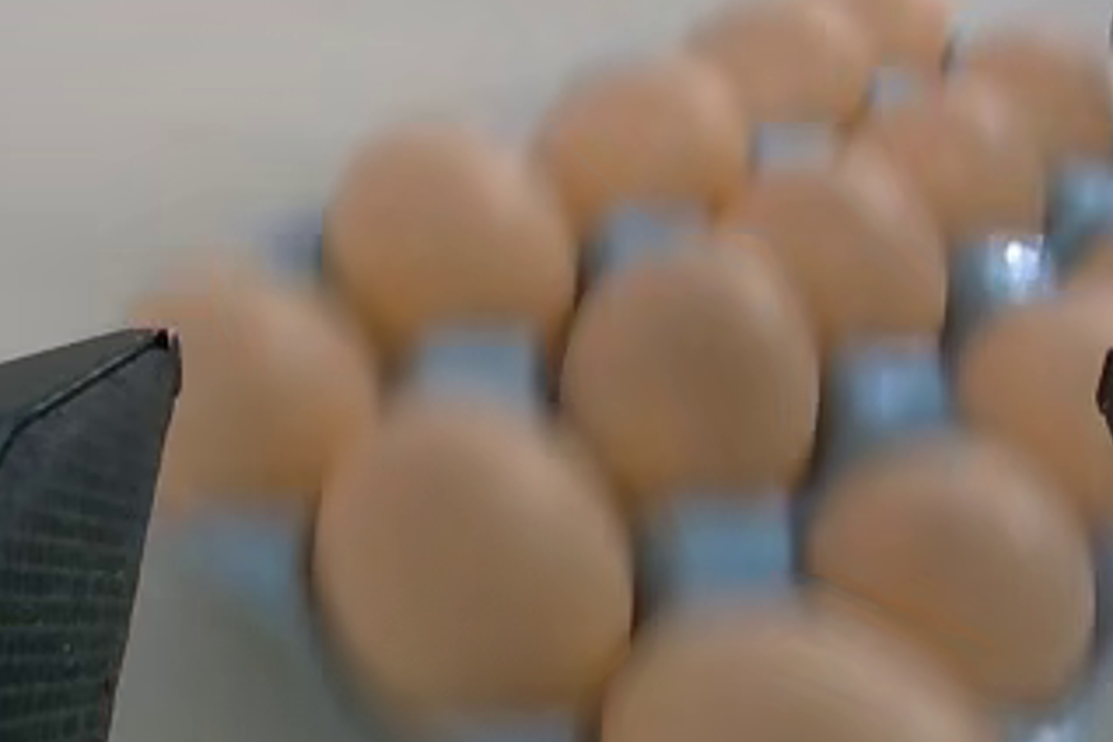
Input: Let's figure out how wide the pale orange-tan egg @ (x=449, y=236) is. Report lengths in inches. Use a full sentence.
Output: To fit around the pale orange-tan egg @ (x=449, y=236), the fingers should spread 1.7 inches.
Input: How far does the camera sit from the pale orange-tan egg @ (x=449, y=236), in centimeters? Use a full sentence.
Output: The pale orange-tan egg @ (x=449, y=236) appears at a camera distance of 23.2 centimeters.
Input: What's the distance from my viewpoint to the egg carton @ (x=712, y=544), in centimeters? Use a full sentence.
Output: From the lens, the egg carton @ (x=712, y=544) is about 20.5 centimeters away.
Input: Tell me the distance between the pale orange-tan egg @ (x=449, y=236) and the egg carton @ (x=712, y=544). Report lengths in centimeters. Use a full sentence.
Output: The vector from the pale orange-tan egg @ (x=449, y=236) to the egg carton @ (x=712, y=544) has a length of 6.8 centimeters.
